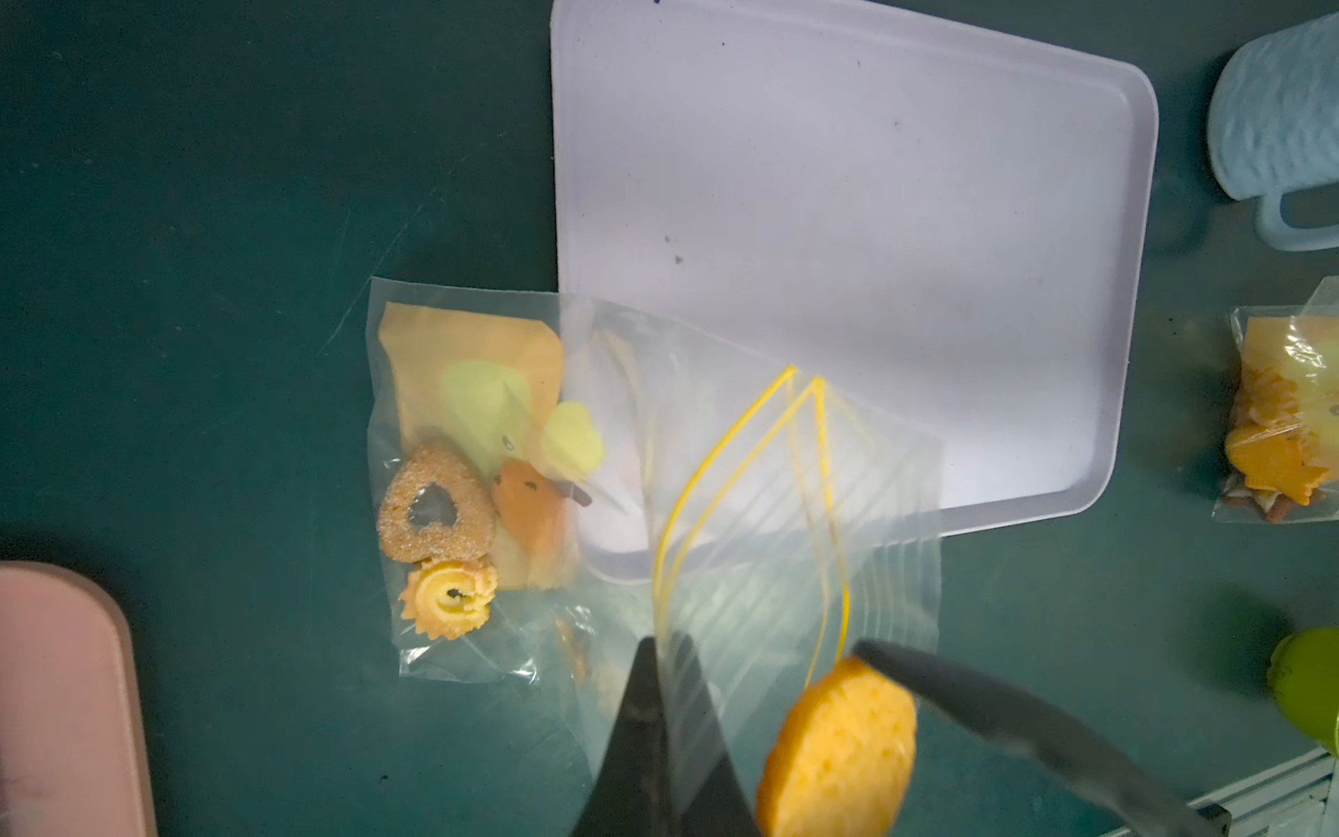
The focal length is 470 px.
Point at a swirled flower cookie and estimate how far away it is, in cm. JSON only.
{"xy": [448, 601], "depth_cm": 20.1}
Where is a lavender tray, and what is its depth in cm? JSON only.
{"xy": [870, 183], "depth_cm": 25.7}
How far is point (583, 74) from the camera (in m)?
0.208
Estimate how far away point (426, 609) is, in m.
0.200
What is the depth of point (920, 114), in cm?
26.1
